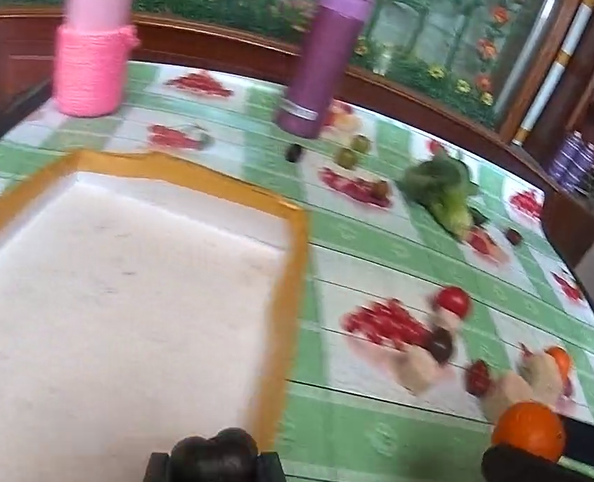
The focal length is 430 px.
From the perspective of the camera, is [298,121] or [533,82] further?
[533,82]

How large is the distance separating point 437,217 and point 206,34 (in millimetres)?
945

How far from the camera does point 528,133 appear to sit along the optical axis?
1596 millimetres

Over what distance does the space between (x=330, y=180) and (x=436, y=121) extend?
1.046 metres

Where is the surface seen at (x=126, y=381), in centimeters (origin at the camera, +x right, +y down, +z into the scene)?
(-8.6, 6.9, 19.6)

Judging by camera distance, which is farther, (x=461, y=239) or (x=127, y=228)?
(x=461, y=239)

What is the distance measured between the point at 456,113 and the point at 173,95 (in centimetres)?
114.3

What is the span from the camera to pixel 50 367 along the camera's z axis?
18.5cm

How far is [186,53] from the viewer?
3.827ft

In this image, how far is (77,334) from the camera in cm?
20.7

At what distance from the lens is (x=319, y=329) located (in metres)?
0.281

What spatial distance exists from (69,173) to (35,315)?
0.439 ft

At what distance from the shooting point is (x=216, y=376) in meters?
0.219

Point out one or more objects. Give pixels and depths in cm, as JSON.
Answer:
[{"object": "yellow-rimmed tray", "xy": [288, 320], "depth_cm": 21.7}, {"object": "dark plum", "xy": [216, 470], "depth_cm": 9.7}]

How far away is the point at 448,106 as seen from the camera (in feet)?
4.615

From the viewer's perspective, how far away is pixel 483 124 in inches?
56.92

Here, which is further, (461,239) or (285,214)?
(461,239)

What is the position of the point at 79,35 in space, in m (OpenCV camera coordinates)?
(-0.197, -0.220, 0.360)
